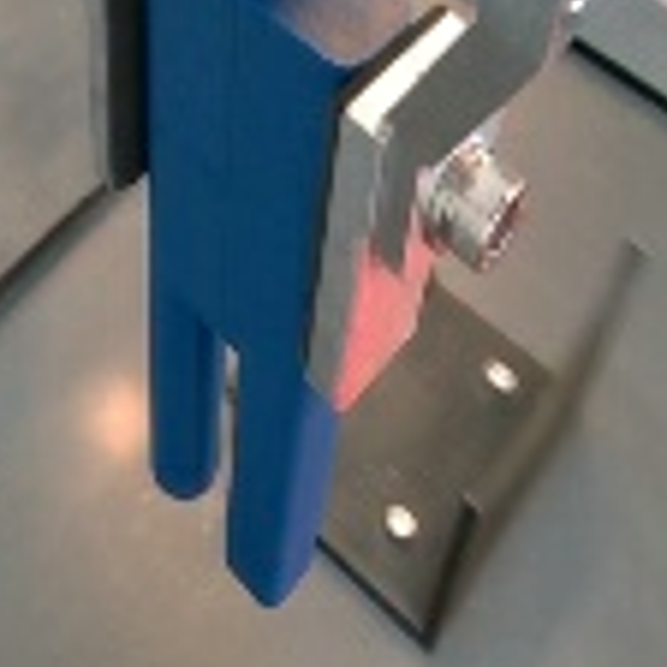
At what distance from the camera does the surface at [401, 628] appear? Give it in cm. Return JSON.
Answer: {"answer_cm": 36.5}
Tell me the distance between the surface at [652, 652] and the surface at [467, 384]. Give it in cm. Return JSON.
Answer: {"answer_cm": 10.9}
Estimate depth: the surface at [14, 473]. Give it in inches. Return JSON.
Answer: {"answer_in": 14.8}
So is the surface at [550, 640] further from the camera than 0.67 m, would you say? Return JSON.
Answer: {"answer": false}
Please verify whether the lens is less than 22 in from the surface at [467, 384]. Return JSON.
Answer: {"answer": true}
